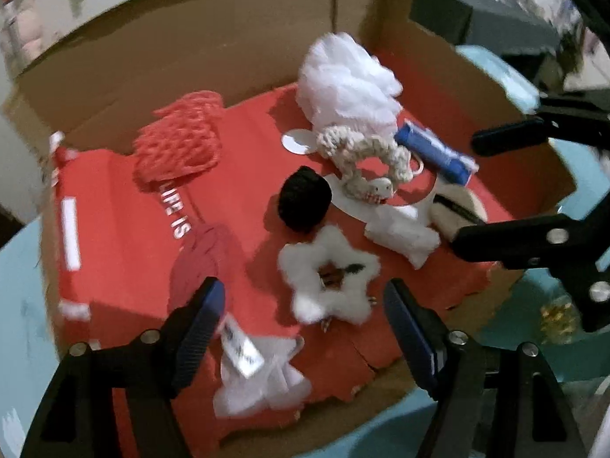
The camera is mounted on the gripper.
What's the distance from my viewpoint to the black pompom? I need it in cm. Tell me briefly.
Estimated at 16.3 cm.
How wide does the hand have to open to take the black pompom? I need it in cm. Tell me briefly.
3.2 cm, roughly.
